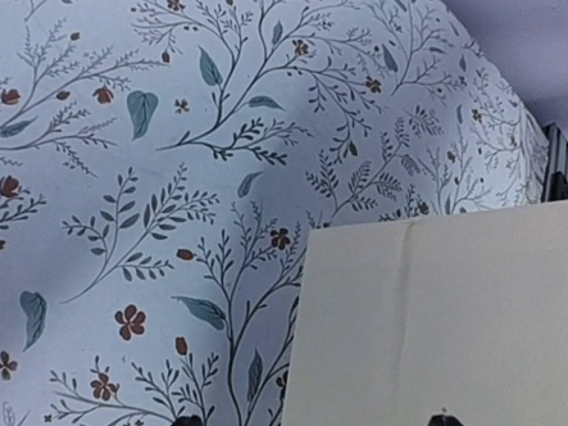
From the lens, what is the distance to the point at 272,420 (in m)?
0.227

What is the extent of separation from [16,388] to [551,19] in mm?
693

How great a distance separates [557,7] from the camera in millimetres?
477

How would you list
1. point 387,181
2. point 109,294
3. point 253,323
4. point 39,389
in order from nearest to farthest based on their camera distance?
point 39,389
point 109,294
point 253,323
point 387,181

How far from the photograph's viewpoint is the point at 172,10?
281mm

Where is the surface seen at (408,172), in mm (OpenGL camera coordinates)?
(103, 34, -353)

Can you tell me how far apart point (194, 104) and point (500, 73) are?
1.699 ft

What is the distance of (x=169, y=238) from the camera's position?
0.764 feet

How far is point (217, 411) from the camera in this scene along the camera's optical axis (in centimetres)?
21.4

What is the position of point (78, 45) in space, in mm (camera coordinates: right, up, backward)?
(-128, 102, -237)

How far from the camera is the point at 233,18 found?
0.308m

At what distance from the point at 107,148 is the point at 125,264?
0.216 ft

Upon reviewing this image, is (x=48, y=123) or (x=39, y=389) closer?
(x=39, y=389)

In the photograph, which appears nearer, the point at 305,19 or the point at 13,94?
the point at 13,94

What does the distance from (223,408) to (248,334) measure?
0.145 ft

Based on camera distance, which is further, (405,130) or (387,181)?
(405,130)

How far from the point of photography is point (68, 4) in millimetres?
240

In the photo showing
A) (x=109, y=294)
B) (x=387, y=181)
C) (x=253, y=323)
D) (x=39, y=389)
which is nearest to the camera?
(x=39, y=389)

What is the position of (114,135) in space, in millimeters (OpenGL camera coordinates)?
(-96, 44, -234)

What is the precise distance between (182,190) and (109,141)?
0.051 m

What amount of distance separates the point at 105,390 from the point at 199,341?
5.7 cm

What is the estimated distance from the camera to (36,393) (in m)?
0.172

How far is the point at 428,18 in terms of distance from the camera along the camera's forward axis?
18.58 inches
